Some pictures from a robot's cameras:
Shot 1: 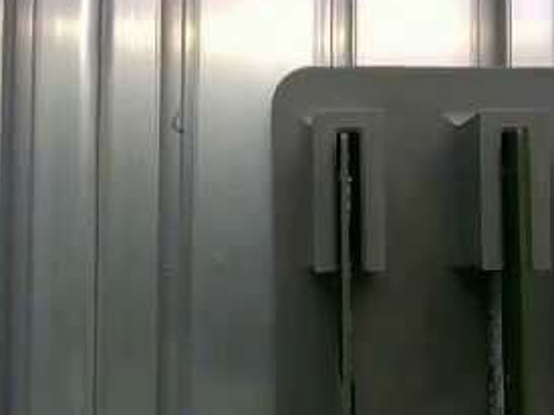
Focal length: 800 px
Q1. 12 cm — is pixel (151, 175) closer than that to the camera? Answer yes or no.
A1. no

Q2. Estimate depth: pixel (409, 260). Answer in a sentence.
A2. Seen from the camera, pixel (409, 260) lies at a depth of 19.1 cm.

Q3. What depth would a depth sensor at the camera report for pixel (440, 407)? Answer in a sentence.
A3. Seen from the camera, pixel (440, 407) lies at a depth of 18.9 cm.

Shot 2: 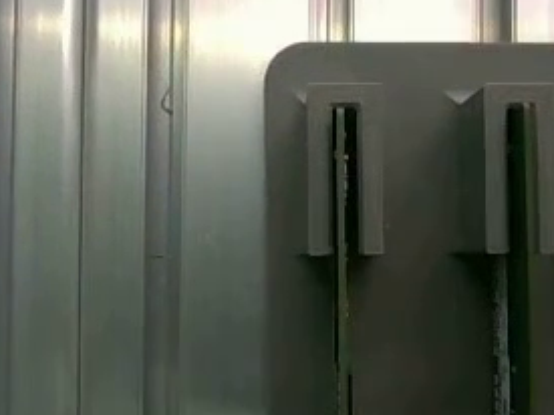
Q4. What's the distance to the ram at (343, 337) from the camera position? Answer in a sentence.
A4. The z-distance from the camera to the ram at (343, 337) is 16.3 cm.

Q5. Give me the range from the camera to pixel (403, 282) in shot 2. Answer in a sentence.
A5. The distance from the camera to pixel (403, 282) in shot 2 is 18.1 cm.

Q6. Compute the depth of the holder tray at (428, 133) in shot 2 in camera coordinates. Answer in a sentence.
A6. The distance from the camera to the holder tray at (428, 133) in shot 2 is 18.4 cm.

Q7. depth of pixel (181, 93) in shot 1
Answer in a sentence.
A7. The distance between the camera and pixel (181, 93) in shot 1 comes out to 20.4 cm.

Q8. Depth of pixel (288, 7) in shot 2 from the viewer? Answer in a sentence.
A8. The distance between the lens and pixel (288, 7) in shot 2 is 19.2 cm.

